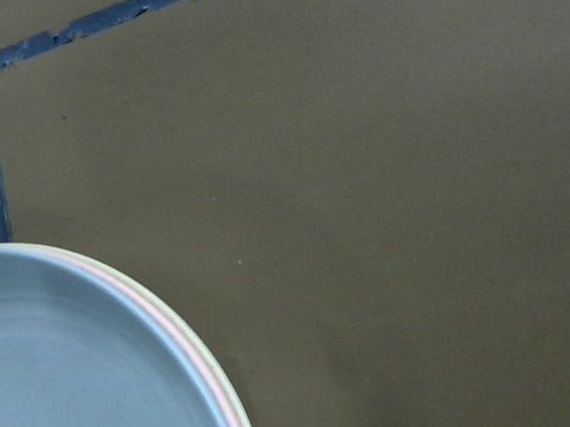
Question: What's the depth of the point at column 382, row 195 in this frame (inches)?
Answer: Around 9.0 in.

Question: Looking at this photo, what's the depth of the point at column 42, row 379 (inches)?
Answer: Around 9.8 in.

Question: Give me the range from the camera to the point at column 490, row 328. Use inches.
Answer: Around 8.7 in.

